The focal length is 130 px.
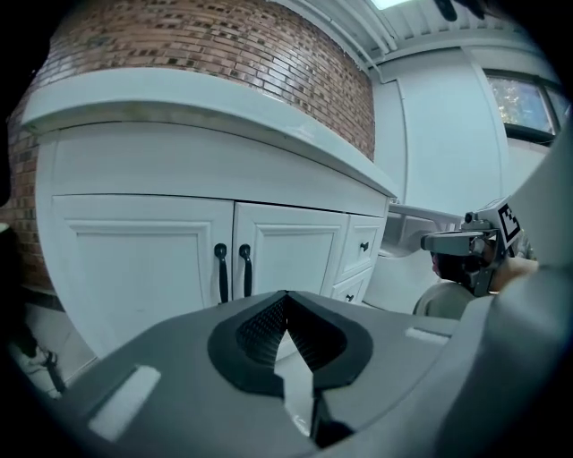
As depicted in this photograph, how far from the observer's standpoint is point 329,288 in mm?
378

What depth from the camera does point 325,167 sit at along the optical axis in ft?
0.85

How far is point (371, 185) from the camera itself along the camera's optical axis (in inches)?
14.33

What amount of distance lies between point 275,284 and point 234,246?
0.12 meters

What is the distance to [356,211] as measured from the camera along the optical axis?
0.37m

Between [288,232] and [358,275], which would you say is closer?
[288,232]

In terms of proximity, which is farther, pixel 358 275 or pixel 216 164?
pixel 358 275

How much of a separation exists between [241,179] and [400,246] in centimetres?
109.6

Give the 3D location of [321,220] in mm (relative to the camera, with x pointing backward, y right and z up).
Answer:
(-291, 77, 15)

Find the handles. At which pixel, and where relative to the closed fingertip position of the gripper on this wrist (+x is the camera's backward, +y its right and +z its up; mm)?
[224,272], offset (-72, -99, -12)

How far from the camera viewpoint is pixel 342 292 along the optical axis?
1.445ft

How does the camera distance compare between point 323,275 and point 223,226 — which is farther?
point 323,275

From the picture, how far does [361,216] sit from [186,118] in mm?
454

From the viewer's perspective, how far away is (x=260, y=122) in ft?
0.45

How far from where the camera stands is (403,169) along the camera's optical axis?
1051 millimetres

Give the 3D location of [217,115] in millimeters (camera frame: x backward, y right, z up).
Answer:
(-114, -77, 124)

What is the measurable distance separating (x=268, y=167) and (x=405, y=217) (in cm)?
145.6

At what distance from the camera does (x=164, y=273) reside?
0.15 m
